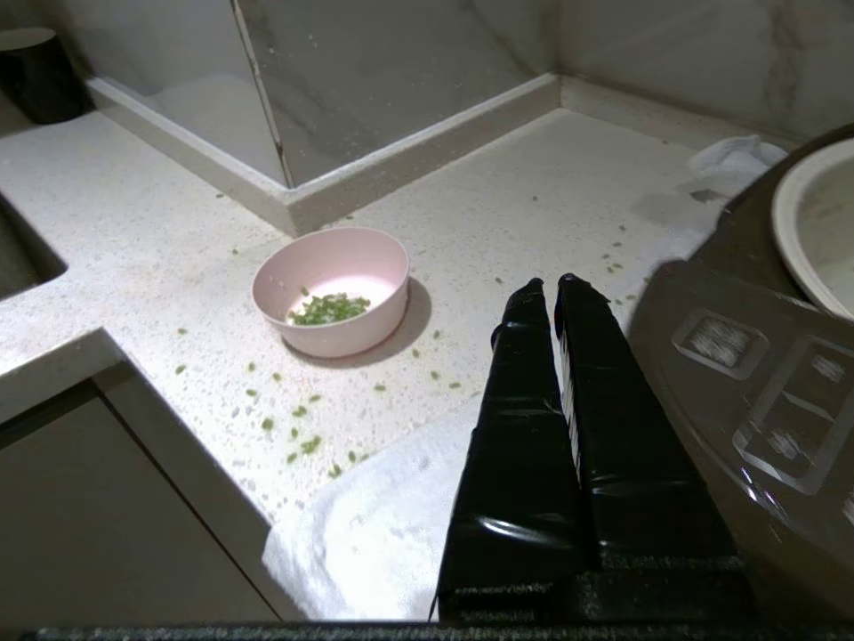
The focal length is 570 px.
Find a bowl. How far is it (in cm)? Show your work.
Pixel: (347, 259)
Edges: (252, 292), (406, 292)
Span in the image = 406 - 252 = 154 px
True span ~ 12.0 cm
Depth = focal length * true span / span in the image = 570 * 12.0 / 154 = 44.4 cm
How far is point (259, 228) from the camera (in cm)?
55.7
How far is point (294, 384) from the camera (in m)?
0.412
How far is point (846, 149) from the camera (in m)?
0.307
